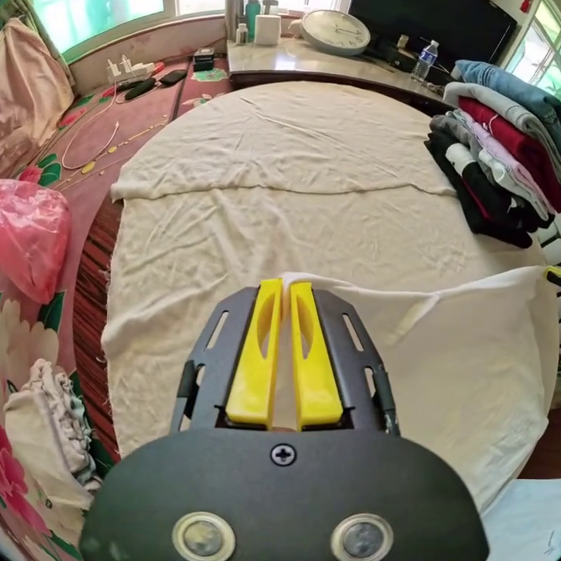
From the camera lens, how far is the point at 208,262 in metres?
0.292

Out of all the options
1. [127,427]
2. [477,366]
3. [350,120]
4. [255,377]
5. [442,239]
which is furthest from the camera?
[350,120]

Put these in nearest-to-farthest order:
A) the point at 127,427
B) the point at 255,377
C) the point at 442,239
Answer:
the point at 255,377
the point at 127,427
the point at 442,239

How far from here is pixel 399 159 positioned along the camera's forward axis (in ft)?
1.357

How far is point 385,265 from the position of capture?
12.40 inches

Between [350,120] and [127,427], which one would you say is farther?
[350,120]

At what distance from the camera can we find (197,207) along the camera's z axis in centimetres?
32.1

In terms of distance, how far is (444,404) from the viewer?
246 millimetres

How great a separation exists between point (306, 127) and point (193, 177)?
0.272m

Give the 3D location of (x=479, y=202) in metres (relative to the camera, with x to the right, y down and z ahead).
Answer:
(0.417, -0.166, 0.331)

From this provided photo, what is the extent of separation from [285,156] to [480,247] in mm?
454

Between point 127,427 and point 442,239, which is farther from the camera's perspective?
point 442,239

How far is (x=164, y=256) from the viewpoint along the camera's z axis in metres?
0.290

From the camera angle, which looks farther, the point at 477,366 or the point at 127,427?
the point at 477,366

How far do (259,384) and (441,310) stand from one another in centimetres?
34.9

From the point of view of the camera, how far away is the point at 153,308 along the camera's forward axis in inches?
10.30

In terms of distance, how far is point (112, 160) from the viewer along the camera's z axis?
1.487 ft

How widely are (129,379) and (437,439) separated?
448 millimetres

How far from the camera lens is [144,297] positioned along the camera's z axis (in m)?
0.268

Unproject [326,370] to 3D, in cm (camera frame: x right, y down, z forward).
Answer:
(1.6, 3.2, 7.3)

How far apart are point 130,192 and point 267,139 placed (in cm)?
27.7

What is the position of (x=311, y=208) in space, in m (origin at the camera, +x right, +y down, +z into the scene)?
(0.049, -0.114, 0.337)

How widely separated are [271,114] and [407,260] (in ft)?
1.411
